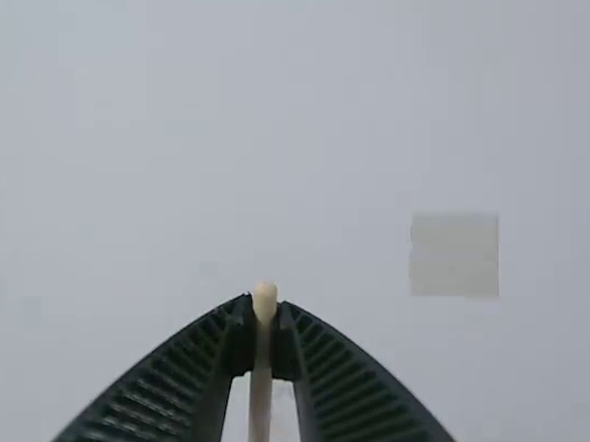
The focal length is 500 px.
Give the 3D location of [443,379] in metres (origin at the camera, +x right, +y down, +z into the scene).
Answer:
(0.104, 0.111, 0.351)

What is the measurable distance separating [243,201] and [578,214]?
235mm

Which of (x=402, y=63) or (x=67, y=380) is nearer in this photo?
(x=402, y=63)

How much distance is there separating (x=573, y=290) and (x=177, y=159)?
0.983ft

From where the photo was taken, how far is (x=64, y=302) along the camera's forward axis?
0.411m

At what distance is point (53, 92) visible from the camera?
0.413 metres

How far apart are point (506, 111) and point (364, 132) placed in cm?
9.8

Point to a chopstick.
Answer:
(262,385)

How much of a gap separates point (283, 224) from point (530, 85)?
7.84 inches

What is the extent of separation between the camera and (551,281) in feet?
1.099

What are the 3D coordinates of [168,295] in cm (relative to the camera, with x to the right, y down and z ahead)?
(-9.9, 5.8, 39.4)

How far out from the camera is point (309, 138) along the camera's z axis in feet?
1.219

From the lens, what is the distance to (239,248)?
383 millimetres

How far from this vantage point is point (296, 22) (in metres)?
0.376

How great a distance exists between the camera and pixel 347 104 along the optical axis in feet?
1.201

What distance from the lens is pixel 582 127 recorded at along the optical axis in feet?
1.101

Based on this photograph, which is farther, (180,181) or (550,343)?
(180,181)

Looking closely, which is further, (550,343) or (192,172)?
(192,172)
